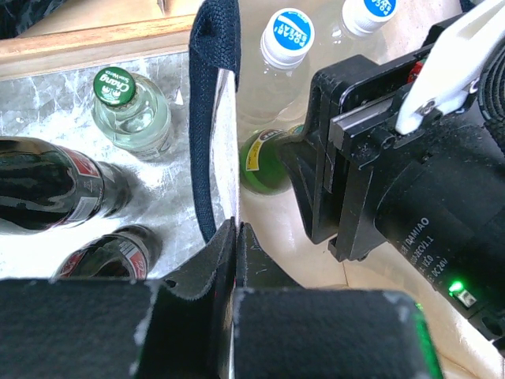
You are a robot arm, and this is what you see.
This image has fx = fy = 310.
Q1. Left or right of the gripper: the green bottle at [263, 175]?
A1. Right

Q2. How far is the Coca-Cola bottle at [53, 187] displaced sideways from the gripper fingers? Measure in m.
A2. 0.11 meters left

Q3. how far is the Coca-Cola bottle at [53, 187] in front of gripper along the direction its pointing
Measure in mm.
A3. 33 millimeters

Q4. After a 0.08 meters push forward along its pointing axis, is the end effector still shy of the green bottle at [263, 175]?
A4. Yep

